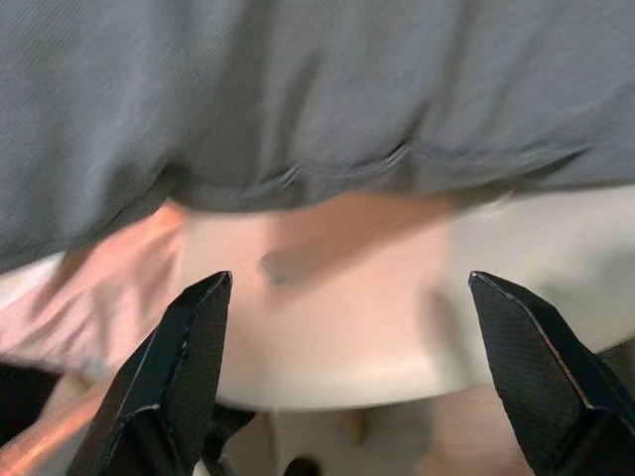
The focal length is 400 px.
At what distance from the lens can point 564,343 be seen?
78mm

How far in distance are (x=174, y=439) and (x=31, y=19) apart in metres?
0.09

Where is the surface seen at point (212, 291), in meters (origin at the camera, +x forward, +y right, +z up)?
(0.096, -0.025, -0.014)

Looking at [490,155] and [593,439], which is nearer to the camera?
[593,439]

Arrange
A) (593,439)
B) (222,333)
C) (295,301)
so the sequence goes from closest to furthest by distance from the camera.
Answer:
(593,439) → (222,333) → (295,301)

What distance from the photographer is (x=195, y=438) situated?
3.12 inches

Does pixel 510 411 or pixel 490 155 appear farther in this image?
pixel 490 155

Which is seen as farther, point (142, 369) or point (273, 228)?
point (273, 228)

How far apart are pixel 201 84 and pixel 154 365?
0.209ft

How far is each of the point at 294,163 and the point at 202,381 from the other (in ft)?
0.24

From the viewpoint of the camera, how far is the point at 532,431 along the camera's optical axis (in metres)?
0.08

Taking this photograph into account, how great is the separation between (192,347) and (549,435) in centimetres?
7.2

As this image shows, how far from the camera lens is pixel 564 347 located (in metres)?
0.08

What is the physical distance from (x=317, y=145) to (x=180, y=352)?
0.08m

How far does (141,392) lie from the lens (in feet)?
0.23

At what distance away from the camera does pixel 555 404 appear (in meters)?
0.07

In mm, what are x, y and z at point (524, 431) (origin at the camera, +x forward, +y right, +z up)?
(85, 44, -42)

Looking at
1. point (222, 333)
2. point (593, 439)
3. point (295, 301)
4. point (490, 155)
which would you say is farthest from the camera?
point (295, 301)

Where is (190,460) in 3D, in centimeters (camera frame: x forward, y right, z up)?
(7.6, -2.4, -4.3)

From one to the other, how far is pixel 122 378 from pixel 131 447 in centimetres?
1.3

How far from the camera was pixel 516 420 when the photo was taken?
89 mm

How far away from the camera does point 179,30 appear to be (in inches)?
3.48

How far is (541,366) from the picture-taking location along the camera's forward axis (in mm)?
79
